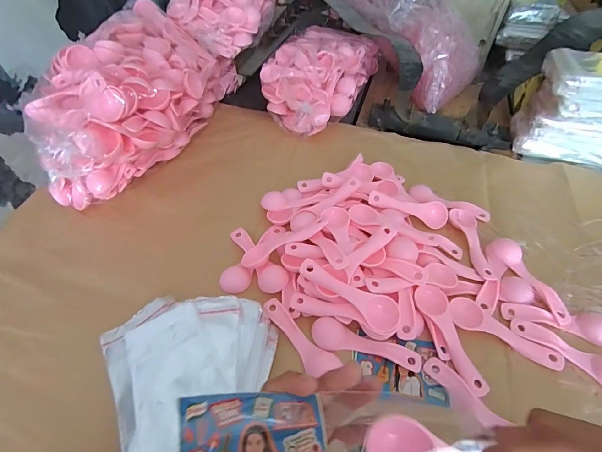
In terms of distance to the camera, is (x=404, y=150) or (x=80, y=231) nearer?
(x=80, y=231)

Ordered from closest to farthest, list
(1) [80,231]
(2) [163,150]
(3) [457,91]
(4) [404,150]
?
1. (1) [80,231]
2. (2) [163,150]
3. (4) [404,150]
4. (3) [457,91]

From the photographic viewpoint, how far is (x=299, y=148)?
56.4 centimetres

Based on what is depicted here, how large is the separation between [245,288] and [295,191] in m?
0.161

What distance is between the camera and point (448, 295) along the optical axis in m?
0.369

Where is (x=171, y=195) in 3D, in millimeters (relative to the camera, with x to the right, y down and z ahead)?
(-196, -45, 498)

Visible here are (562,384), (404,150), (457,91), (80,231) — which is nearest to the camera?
(562,384)

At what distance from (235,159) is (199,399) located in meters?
0.409

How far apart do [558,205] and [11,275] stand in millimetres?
725

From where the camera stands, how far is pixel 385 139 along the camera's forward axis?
1.875 feet

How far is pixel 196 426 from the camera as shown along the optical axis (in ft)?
0.680

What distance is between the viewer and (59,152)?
0.396 metres

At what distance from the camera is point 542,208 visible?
47.1cm

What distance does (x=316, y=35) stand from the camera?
655 millimetres

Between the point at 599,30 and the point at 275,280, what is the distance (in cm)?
65.4

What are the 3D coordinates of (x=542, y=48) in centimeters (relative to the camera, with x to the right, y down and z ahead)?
(40.2, -29.6, 54.8)

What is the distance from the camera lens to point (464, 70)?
0.625 m

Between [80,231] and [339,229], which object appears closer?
[339,229]

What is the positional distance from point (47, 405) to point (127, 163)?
29.9cm

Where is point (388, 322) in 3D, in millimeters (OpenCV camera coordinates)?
(89, 98, 335)

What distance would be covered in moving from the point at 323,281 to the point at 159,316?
178mm

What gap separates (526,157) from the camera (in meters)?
0.552

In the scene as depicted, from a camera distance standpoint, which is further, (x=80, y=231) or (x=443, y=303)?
(x=80, y=231)
